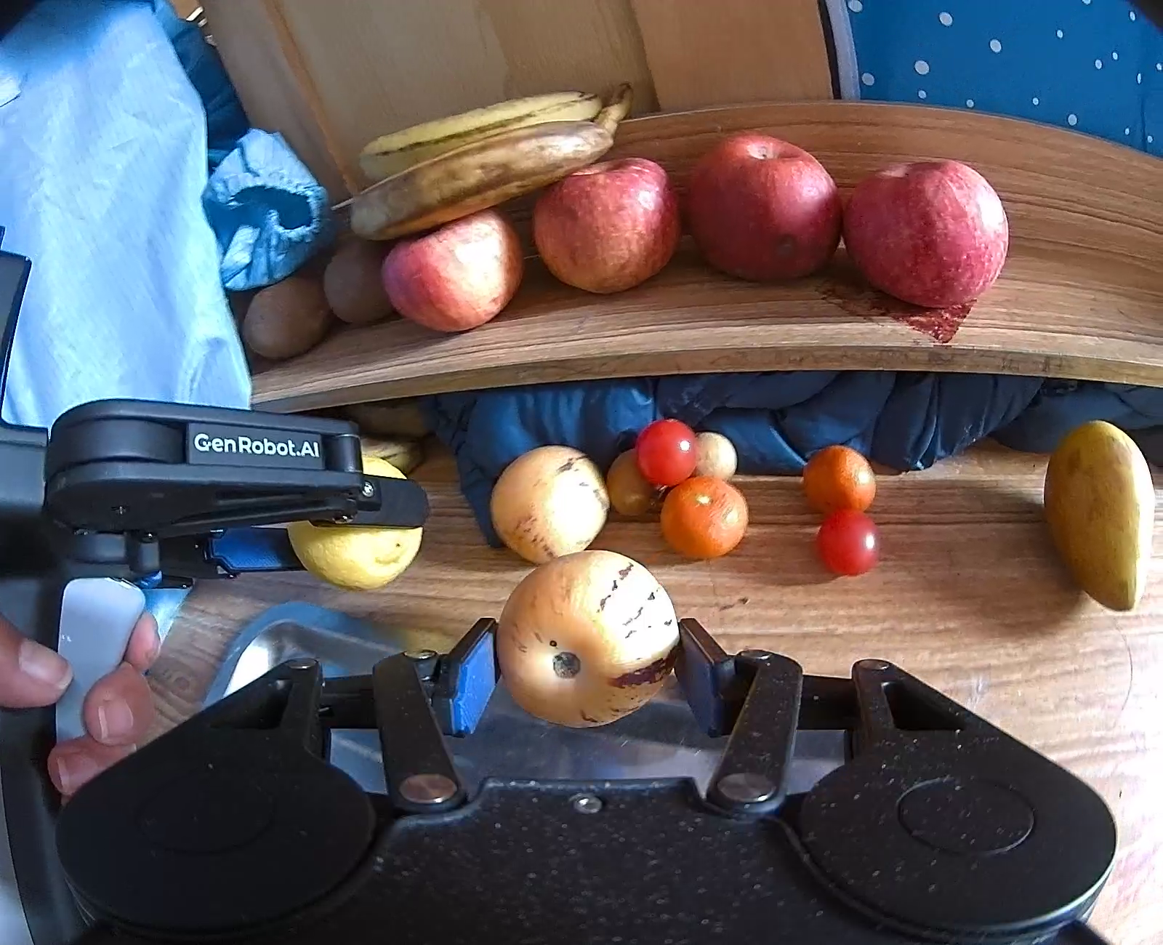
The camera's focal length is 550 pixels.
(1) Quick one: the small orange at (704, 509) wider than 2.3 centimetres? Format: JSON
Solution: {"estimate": true}
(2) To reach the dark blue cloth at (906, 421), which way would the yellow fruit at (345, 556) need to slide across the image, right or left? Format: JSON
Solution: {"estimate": "right"}
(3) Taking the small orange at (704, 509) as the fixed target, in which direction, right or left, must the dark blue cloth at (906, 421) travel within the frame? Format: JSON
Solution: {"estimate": "left"}
